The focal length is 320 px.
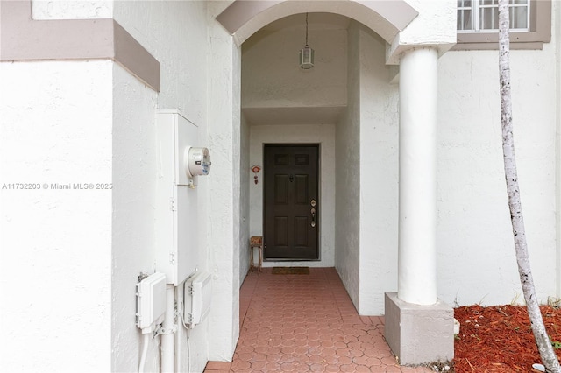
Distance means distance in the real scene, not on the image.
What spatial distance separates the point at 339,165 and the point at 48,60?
436cm

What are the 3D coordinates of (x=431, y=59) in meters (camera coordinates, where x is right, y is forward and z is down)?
(1.33, 2.82, -1.12)

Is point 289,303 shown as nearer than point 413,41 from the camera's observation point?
No

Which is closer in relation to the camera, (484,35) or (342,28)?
(484,35)

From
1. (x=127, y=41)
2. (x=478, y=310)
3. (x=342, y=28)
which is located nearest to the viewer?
(x=127, y=41)

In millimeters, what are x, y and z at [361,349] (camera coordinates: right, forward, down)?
(770, 3041, 1552)

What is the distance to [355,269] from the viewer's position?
407 centimetres

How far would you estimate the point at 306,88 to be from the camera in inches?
191

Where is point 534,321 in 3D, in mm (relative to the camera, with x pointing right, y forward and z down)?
(1986, 2506, 1060)

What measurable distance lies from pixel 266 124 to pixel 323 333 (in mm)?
3712

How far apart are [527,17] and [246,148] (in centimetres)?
428

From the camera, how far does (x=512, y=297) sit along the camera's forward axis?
3891 mm

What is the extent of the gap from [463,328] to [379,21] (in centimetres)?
316

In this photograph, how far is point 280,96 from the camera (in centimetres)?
489

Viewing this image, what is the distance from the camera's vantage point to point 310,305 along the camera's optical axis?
4.10 m

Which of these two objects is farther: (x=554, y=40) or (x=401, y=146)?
(x=554, y=40)

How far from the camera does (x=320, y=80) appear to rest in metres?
4.83

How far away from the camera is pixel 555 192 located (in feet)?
12.8

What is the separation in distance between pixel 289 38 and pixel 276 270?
385cm

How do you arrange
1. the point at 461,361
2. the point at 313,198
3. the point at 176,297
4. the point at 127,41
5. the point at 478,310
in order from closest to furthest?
the point at 127,41, the point at 176,297, the point at 461,361, the point at 478,310, the point at 313,198

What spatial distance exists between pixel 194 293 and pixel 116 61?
156 cm

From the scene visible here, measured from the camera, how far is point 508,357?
2775 millimetres

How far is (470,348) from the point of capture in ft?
9.67
